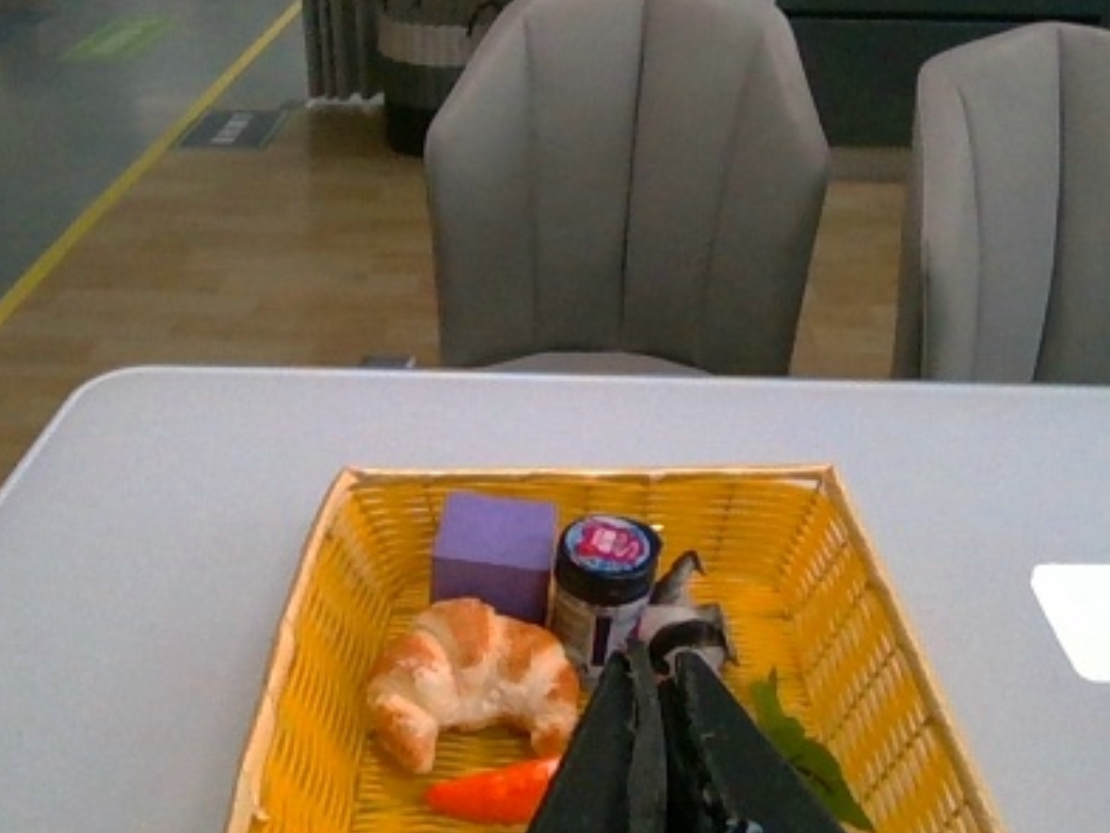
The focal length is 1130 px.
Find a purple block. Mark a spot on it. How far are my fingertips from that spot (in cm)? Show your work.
Where the fingertips would meet: at (645, 688), depth ≈ 10.2 cm
Purple block: at (495, 540), depth ≈ 54.8 cm
Forward = object depth − fingertip depth = 54.8 − 10.2 = 44.6 cm
Right of the fingertips ≈ -3.4 cm
Down from the fingertips ≈ 2.2 cm
Distance = √(forward² + right² + down²) = √(44.6² + (-3.4)² + 2.2²) = 44.8 cm
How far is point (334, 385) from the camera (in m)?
0.83
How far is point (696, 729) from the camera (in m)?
0.09
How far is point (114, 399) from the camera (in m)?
0.82
